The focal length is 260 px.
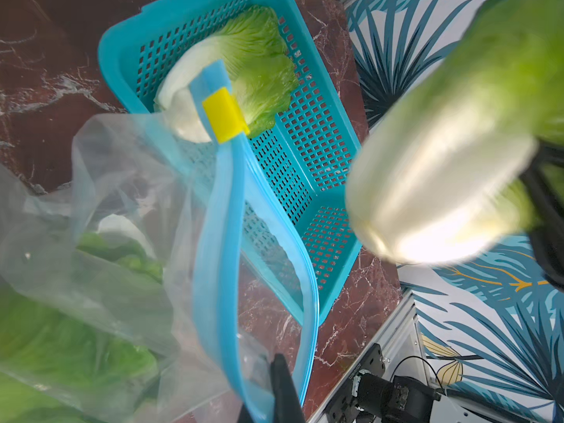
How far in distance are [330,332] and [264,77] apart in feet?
1.426

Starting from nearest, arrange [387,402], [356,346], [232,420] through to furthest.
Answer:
[232,420] → [387,402] → [356,346]

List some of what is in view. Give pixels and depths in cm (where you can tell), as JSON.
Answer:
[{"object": "yellow slider", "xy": [225, 113]}, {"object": "basket cabbage", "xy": [251, 57], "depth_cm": 30.8}]

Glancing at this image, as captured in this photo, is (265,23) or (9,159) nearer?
(9,159)

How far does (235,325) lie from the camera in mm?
77

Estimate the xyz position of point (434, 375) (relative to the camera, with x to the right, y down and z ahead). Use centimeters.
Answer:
(44.6, 45.3, 78.3)

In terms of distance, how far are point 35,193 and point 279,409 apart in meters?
0.293

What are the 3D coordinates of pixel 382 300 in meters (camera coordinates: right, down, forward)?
(0.245, 0.204, 0.651)

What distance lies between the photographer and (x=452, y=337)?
71.5cm

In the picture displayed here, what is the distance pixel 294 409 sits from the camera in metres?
0.068

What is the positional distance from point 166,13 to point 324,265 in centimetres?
33.5

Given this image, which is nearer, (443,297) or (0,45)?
(0,45)

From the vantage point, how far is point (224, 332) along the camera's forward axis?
77 millimetres

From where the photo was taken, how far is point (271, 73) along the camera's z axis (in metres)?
0.314

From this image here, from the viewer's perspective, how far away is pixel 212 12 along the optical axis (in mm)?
282

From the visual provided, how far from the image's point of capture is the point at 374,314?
0.622m

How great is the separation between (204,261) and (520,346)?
0.816 metres

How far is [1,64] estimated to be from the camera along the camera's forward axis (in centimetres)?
22.7
